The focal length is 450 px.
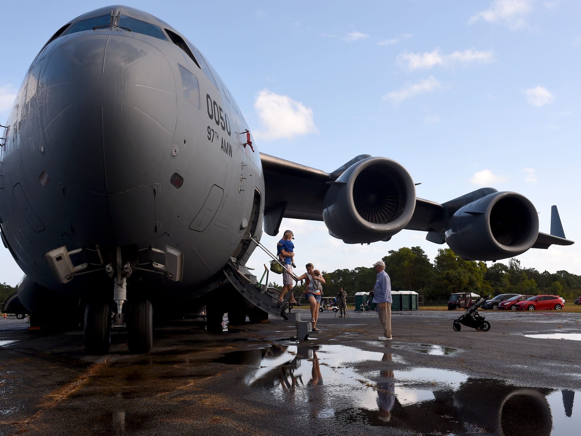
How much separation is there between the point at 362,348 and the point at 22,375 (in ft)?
13.6

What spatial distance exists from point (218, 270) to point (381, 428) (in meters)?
4.72

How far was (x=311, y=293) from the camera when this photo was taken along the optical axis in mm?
8321

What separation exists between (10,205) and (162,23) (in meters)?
3.05

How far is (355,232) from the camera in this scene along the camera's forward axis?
9.42 metres

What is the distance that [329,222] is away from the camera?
9.88 metres

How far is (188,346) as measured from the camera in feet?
22.8

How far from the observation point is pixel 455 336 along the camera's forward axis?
329 inches

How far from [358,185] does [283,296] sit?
3.54 metres

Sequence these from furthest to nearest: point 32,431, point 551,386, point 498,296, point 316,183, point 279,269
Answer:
point 498,296
point 316,183
point 279,269
point 551,386
point 32,431

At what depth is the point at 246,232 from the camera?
753 cm

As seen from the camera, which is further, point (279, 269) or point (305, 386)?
point (279, 269)

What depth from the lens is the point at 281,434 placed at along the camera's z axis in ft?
8.43

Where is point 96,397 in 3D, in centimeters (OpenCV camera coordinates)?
(-153, 141, 355)

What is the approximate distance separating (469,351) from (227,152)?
4.19 metres

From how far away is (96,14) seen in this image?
5.69 meters

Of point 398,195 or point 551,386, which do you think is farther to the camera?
point 398,195

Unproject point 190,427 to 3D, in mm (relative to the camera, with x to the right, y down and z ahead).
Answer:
(-607, 1273, 2743)

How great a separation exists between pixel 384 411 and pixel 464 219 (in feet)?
30.5

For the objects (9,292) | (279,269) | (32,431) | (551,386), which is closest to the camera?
(32,431)

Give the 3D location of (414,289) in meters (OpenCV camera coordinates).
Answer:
(21.71, 12.51, 79.08)

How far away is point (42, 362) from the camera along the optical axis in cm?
559

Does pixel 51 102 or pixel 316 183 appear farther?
pixel 316 183
